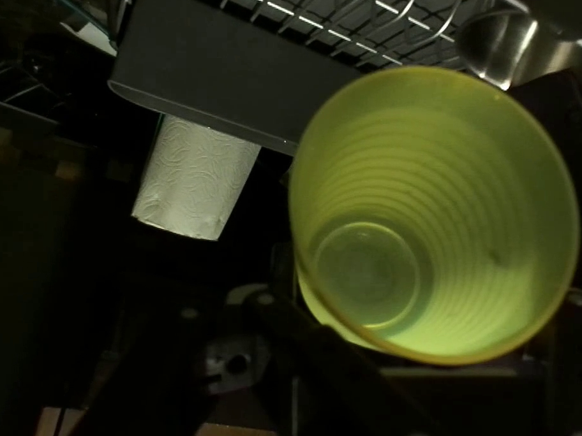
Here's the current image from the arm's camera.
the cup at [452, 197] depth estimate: 179 millimetres.
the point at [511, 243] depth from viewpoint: 156 millimetres.
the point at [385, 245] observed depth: 205 millimetres.
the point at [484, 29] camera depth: 280 millimetres.
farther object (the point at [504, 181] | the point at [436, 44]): The point at [436, 44].
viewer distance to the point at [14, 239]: 1364 millimetres.
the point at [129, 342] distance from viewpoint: 841 millimetres.
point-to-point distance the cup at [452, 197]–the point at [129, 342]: 783 millimetres.
